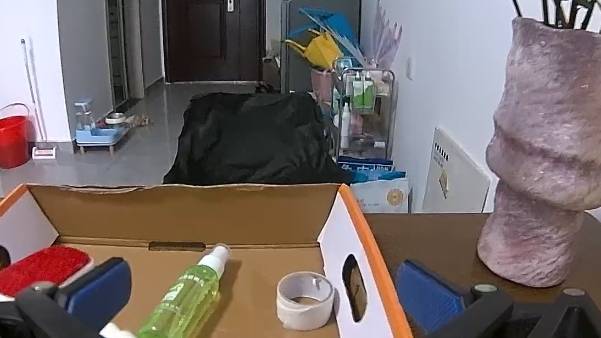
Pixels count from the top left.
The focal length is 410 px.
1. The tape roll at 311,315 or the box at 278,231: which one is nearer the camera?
the tape roll
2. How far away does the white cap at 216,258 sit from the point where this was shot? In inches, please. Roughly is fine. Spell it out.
thirteen inches
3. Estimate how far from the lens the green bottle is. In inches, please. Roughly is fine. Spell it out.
ten inches
